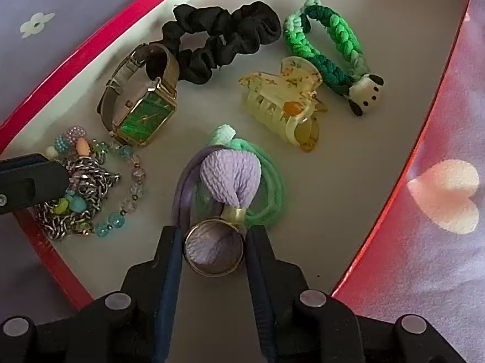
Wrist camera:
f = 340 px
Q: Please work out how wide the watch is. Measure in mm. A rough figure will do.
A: approximately 55 mm
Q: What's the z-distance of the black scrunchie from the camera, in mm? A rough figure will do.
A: approximately 186 mm
